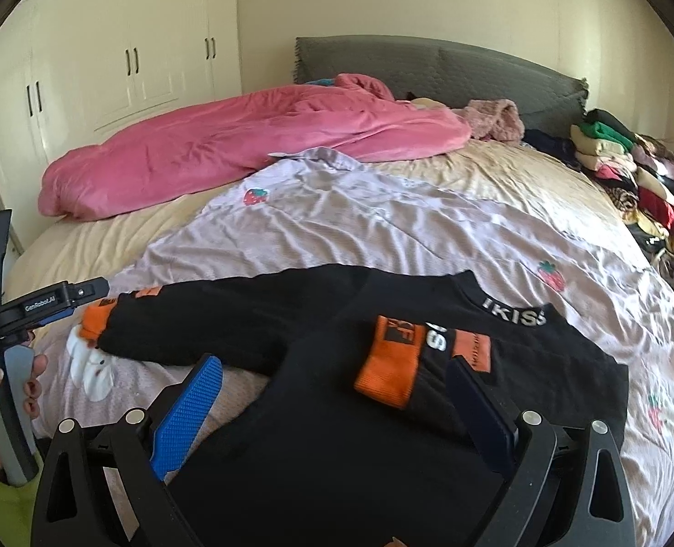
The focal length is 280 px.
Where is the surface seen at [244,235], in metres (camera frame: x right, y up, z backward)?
(-0.150, 0.063, -0.437)

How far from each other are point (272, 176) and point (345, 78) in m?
0.854

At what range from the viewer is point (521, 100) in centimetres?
126.9

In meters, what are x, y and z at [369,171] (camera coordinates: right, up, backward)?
(0.085, 0.264, -0.690)

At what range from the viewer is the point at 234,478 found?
0.526ft

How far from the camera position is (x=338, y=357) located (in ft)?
0.837

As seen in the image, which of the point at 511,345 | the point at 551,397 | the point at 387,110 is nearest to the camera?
the point at 551,397

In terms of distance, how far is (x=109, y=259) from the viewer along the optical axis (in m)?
0.425

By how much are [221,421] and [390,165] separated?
0.758 m

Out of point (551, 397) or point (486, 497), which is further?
point (551, 397)

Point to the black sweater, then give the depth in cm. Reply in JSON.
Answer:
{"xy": [318, 419], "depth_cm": 20.9}

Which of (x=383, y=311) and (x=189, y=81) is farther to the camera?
(x=189, y=81)

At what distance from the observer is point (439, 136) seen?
85.0cm

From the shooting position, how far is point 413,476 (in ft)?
0.551

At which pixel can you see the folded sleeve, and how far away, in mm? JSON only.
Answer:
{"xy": [432, 365], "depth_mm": 245}

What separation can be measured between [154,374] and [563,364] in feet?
1.481

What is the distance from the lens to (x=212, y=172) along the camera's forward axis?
665 millimetres

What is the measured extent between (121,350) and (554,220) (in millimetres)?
894

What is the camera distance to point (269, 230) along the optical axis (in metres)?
0.443
